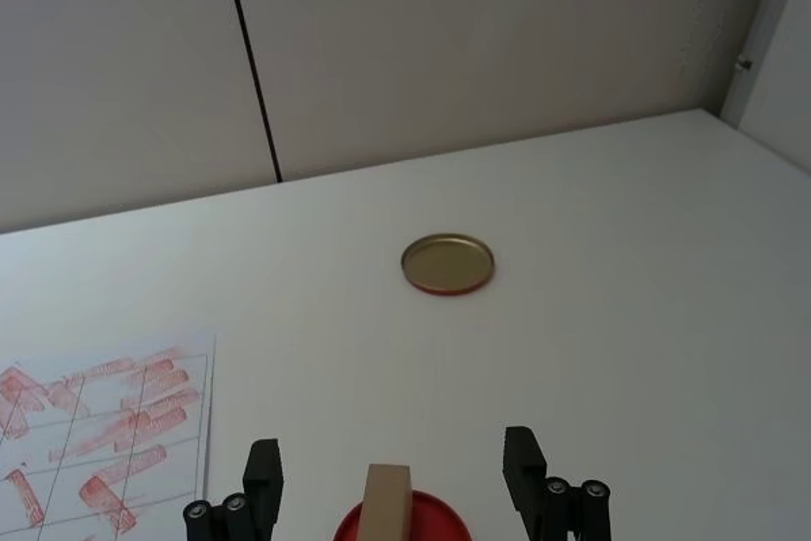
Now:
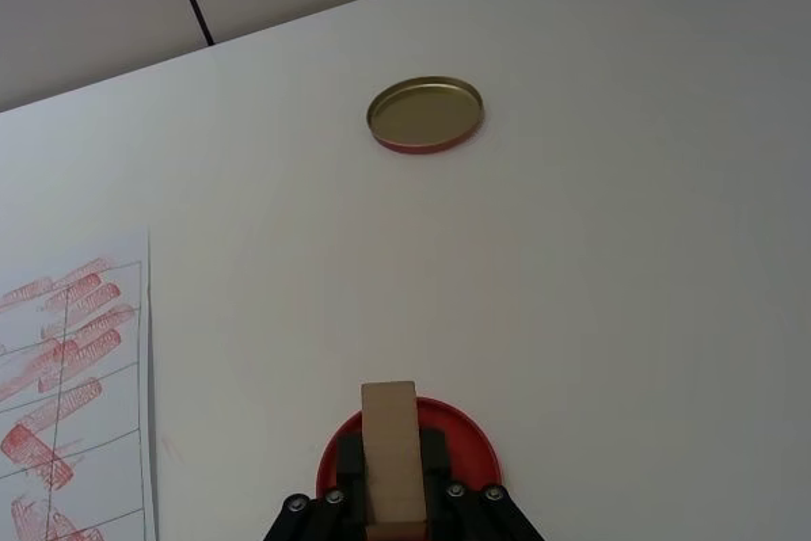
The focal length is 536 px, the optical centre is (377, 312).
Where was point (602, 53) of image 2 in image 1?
[592, 231]
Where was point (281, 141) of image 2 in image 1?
[330, 270]
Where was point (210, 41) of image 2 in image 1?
[280, 178]
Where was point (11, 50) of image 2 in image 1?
[125, 172]
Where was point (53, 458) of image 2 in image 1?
[121, 508]
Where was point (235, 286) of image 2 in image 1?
[282, 384]
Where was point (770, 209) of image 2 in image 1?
[712, 373]
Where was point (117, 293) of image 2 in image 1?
[186, 378]
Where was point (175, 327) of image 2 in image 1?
[231, 411]
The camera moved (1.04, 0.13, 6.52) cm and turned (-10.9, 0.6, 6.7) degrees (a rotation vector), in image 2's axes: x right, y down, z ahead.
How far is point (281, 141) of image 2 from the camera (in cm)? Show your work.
Match in image 1: (330, 270)
Lens distortion: small
Without the rotation = (330, 270) rotated by (10.9, -0.6, -6.7) degrees = (312, 171)
Disparity in x = 312 - 281 = 31 px
Pixels from centre = 312 - 377 = -65 px
Depth = (focal length · move right - pixels from centre · move ahead) / disparity = (536 · 1.04 - (-65) · 6.52) / 31 = (557.44 - (-423.8)) / 31 = 981.24 / 31 = 31.7 cm
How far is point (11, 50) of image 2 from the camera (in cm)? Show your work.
Match in image 1: (125, 172)
Lens distortion: small
Without the rotation = (125, 172) rotated by (10.9, -0.6, -6.7) degrees = (79, 89)
Disparity in x = 79 - 11 = 68 px
Pixels from centre = 79 - 377 = -298 px
Depth = (focal length · move right - pixels from centre · move ahead) / disparity = (536 · 1.04 - (-298) · 6.52) / 68 = (557.44 - (-1942.96)) / 68 = 2500.4 / 68 = 36.8 cm
